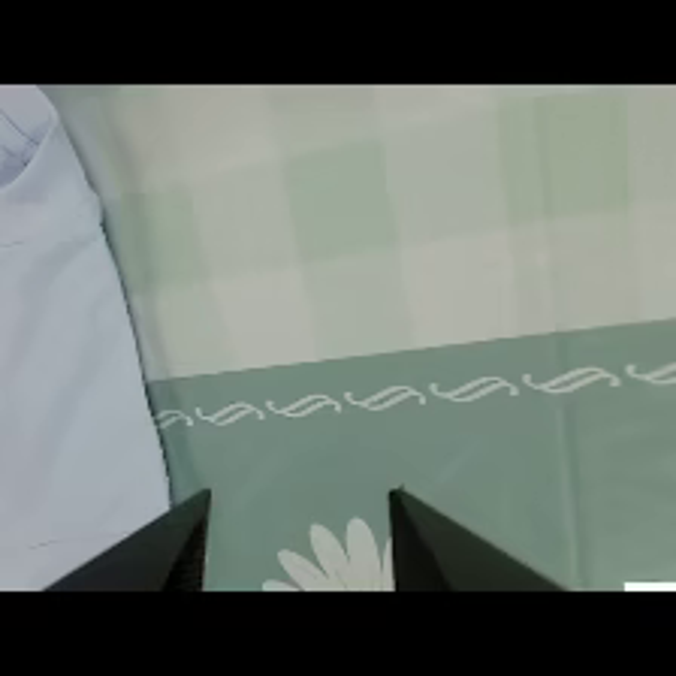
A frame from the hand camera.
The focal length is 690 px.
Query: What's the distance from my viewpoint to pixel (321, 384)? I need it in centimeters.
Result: I'd say 28.8 cm.
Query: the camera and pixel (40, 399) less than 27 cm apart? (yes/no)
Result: No
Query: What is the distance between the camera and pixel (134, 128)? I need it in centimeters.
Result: Estimated at 27.6 cm.
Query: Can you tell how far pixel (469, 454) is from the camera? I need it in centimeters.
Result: Close to 27.6 cm.
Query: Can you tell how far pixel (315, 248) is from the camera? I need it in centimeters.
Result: Approximately 26.9 cm.
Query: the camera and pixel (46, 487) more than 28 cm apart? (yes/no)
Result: Yes
